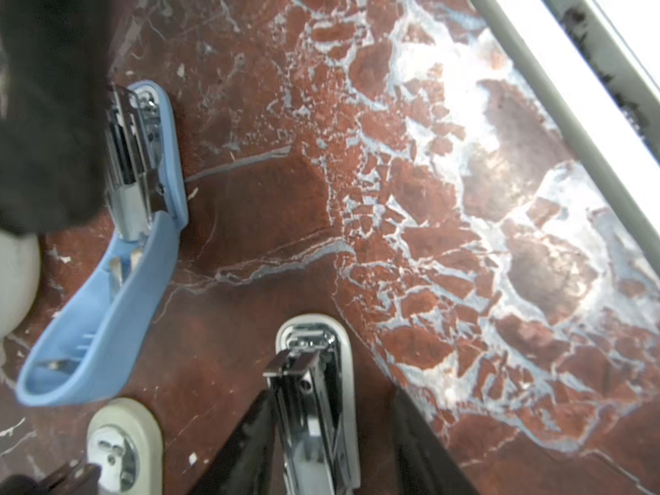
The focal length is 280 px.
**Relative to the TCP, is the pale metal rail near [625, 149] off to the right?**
Yes.

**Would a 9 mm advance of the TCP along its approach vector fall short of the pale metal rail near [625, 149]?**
Yes.

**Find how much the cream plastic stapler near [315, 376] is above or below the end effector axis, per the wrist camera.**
Up: 16 mm.

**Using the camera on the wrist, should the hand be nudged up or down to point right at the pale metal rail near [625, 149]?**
Up.

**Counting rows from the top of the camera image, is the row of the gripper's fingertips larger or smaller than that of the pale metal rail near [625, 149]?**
Larger.

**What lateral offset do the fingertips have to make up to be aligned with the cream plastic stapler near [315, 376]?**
Left: 5 mm.

